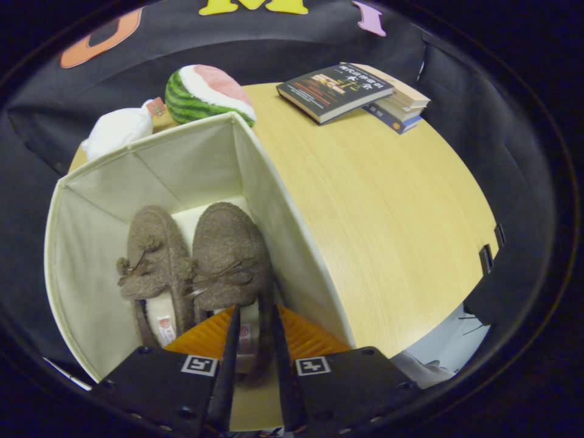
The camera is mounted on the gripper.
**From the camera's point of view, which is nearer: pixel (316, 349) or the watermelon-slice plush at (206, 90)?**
pixel (316, 349)

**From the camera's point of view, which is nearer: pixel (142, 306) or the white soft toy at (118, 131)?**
pixel (142, 306)

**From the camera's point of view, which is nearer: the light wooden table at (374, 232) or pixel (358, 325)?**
pixel (358, 325)

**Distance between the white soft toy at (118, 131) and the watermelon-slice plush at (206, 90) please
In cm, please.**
17.4 cm

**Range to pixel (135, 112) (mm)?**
223 mm

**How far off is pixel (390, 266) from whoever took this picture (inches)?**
10.8 in

